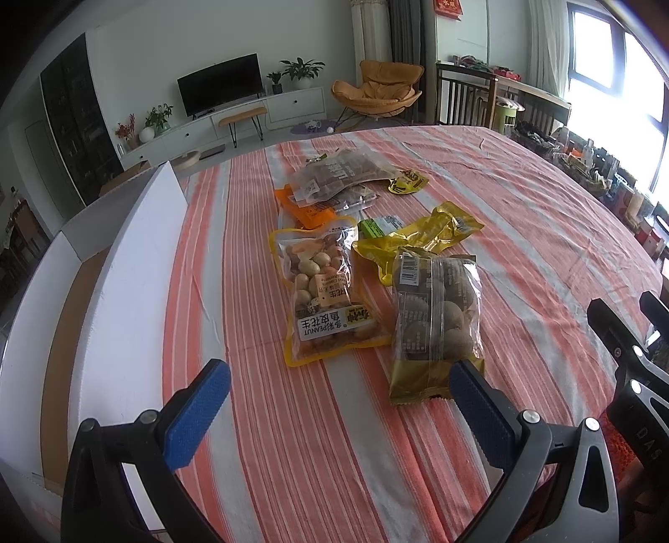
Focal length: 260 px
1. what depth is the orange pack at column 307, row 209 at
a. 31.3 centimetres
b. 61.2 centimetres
a
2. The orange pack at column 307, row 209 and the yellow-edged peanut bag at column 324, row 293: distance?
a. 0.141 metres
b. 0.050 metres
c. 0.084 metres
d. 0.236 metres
a
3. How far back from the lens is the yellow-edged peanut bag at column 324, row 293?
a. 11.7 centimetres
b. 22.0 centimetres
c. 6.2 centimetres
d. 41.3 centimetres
b
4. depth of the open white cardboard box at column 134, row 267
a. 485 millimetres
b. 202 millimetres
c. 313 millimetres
b
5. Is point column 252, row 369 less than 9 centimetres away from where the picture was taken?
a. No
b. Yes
a
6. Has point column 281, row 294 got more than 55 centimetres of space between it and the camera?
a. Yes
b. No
b
